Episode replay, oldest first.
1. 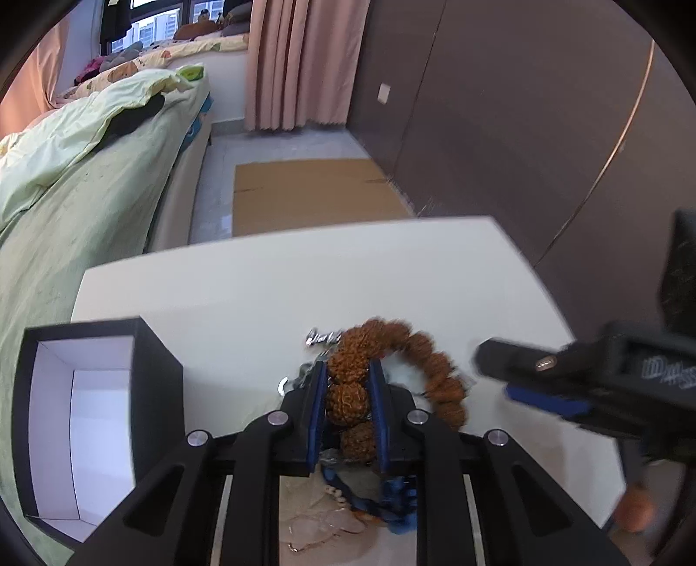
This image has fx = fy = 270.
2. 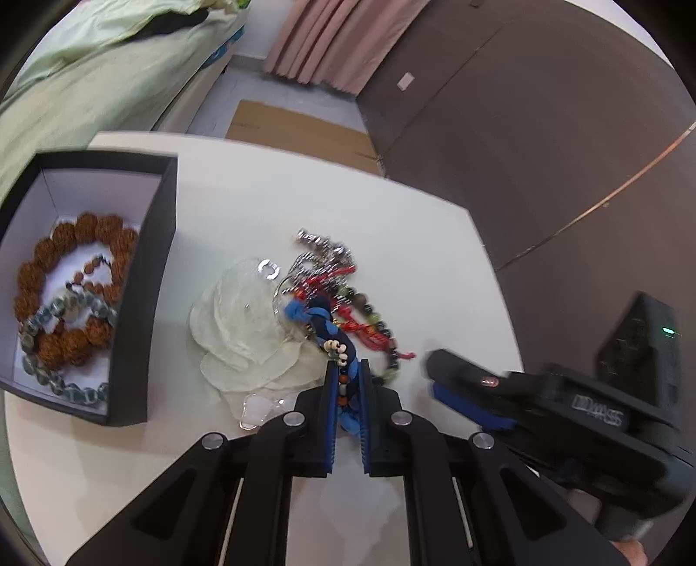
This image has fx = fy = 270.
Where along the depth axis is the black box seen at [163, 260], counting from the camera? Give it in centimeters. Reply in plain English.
12.1 centimeters, roughly.
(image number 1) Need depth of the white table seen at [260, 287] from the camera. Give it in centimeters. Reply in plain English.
Around 18.2 centimeters.
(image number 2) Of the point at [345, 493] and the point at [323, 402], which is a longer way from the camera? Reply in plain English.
My answer is the point at [345, 493].
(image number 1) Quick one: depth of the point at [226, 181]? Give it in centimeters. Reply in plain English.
The point at [226, 181] sits about 99.4 centimeters away.
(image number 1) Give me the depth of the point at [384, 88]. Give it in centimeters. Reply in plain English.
About 96.6 centimeters.
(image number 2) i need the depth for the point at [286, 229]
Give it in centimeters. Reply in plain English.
That's 18.1 centimeters.
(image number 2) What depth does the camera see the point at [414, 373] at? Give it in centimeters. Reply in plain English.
Roughly 18.3 centimeters from the viewpoint.
